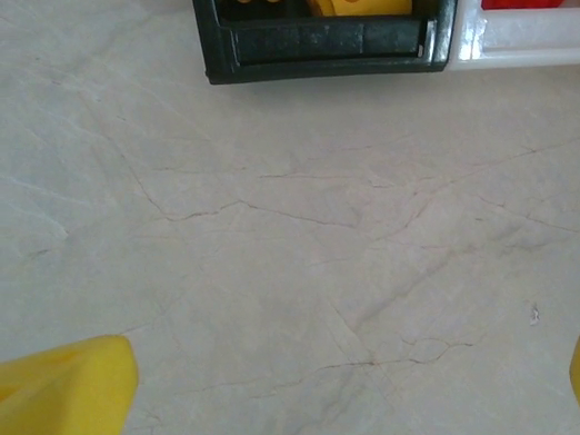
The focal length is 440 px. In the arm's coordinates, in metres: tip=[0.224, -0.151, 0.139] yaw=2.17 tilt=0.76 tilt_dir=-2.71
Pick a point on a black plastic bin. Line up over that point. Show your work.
Black plastic bin: at (252, 41)
Going straight down, the gripper lands at: (310, 340)
Offset right in the image ≈ -0.033 m
Offset up in the image ≈ 0.133 m
Image right, in the arm's axes = (cos(yaw), sin(yaw)) = (cos(2.17), sin(2.17)) = (-0.564, 0.826)
Image up, in the arm's axes = (-sin(yaw), cos(yaw)) = (-0.826, -0.564)
Move = offset right × image right + offset up × image up = -0.033 × (-0.564, 0.826) + 0.133 × (-0.826, -0.564) = (-0.091, -0.102) m
Target = tip + move = (0.224, -0.151) + (-0.091, -0.102) = (0.133, -0.253) m
Distance to move = √((-0.091)² + (-0.102)²) = 0.137 m
Already lined up (within 0.02 m)? 0.137 ≥ 0.02, so no
